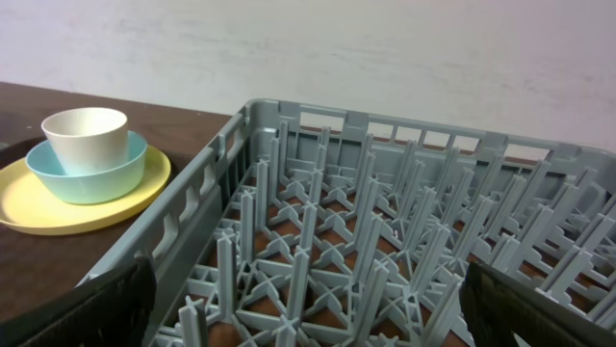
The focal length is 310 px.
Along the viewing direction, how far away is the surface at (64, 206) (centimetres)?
The depth is 34.3 cm.
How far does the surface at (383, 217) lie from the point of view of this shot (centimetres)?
Roughly 38.6 cm.
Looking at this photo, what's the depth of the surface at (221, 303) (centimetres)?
24.8 cm or so.
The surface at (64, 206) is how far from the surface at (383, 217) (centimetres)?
That's roughly 36.7 cm.
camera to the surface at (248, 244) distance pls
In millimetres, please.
The depth is 285 mm.
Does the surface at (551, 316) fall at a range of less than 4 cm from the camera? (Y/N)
N
